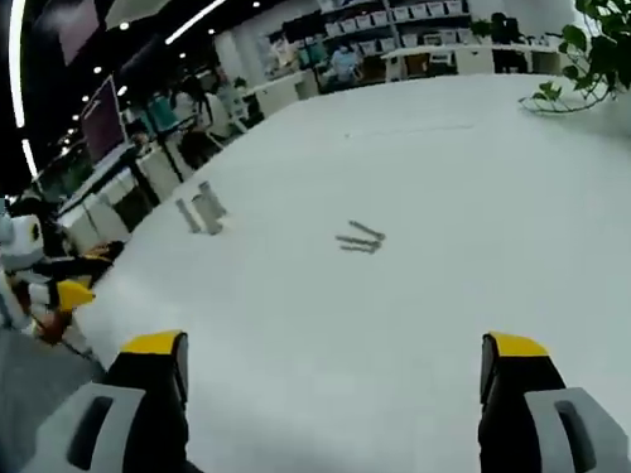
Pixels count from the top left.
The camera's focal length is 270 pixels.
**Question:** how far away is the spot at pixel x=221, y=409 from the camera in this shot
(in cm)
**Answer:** It's about 16.7 cm away.

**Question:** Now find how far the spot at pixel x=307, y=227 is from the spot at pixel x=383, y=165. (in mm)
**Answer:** Just about 215 mm.

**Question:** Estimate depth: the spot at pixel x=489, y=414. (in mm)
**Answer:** I'd say 63 mm.

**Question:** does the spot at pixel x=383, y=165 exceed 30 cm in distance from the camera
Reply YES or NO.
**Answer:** YES

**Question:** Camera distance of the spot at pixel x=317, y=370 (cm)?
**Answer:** Estimated at 18.4 cm.

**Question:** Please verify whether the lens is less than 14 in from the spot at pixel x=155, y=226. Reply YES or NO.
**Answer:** NO

